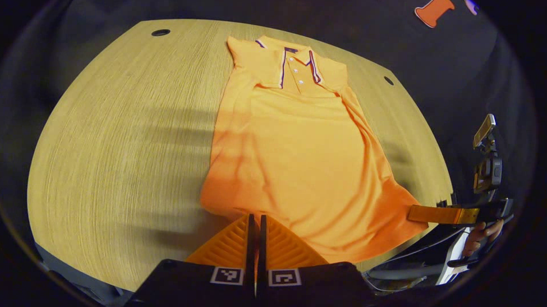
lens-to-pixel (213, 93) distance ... 28 cm
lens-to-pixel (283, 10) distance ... 42 cm
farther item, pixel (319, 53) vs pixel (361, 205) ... pixel (319, 53)
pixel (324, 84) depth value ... 38 cm
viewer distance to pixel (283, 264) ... 9 cm
